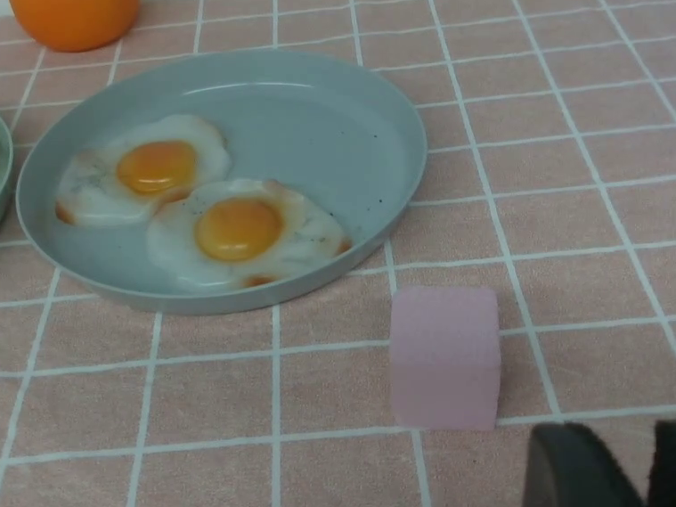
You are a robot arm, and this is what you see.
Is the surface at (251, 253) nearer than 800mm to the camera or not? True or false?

True.

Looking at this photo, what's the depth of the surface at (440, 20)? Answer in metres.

0.484m.

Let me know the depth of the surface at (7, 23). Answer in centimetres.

53.7cm.

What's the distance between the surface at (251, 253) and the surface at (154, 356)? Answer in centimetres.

5.9cm.

